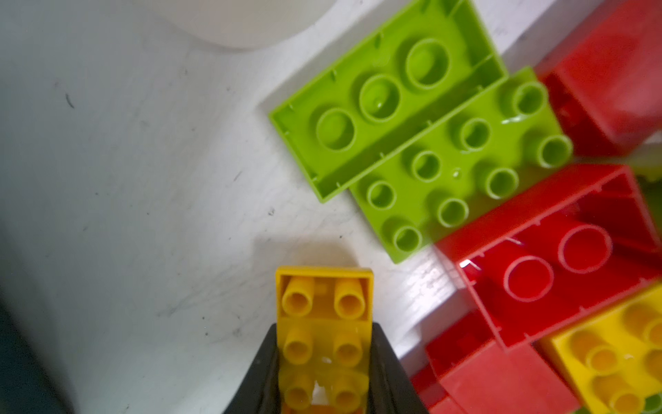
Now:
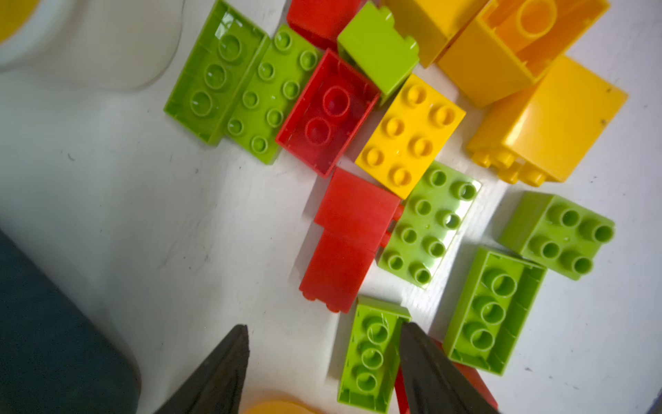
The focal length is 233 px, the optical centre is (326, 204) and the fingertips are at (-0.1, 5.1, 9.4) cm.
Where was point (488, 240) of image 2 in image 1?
out of view
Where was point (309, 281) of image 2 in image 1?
out of view
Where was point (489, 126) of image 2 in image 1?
out of view
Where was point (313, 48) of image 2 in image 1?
[564, 136]
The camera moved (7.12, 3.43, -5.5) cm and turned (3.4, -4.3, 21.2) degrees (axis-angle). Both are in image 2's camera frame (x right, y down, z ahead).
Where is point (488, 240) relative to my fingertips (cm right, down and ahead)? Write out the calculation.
In image 1: out of view, so can't triangulate
Depth by eye ≈ 13.6 cm
Right of the camera = (x - centre x) * depth / focal length = (488 - 326) * 13.6 / 233 = 9.5 cm
Down from the camera = (y - centre y) * depth / focal length = (240 - 204) * 13.6 / 233 = 2.1 cm
From the fingertips = (right, down, depth) - fingertips = (9.5, 2.1, 13.6) - (-0.1, 5.1, 9.4) = (9.6, -3.0, 4.2) cm
Would closing now pinch that exact spot? no
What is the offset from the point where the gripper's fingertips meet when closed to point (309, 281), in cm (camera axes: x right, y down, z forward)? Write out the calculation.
In image 1: out of view, so can't triangulate
Depth by eye ≈ 13.5 cm
Right of the camera ≈ -1.0 cm
Down from the camera ≈ 4.2 cm
From the fingertips = (right, down, depth) - fingertips = (-1.0, 4.2, 13.5) - (-0.1, 5.1, 9.4) = (-0.9, -0.9, 4.1) cm
Would closing now pinch that exact spot? no
